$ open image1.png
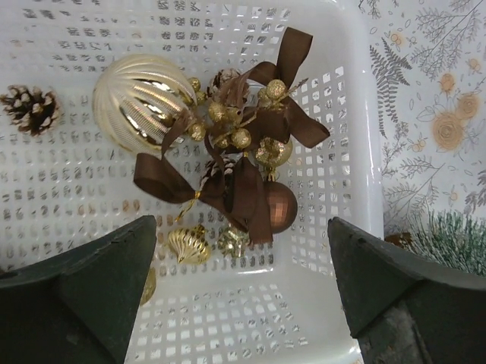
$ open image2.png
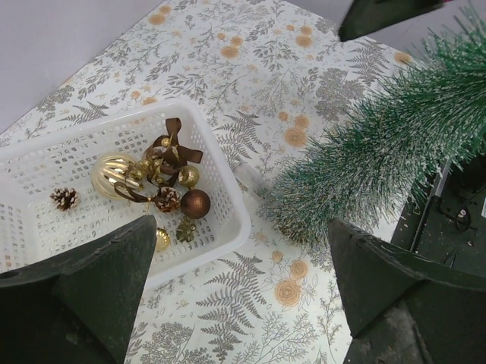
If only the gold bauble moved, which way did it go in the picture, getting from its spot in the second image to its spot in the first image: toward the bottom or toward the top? Toward the bottom
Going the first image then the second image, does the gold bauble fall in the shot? No
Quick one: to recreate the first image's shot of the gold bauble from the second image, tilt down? No
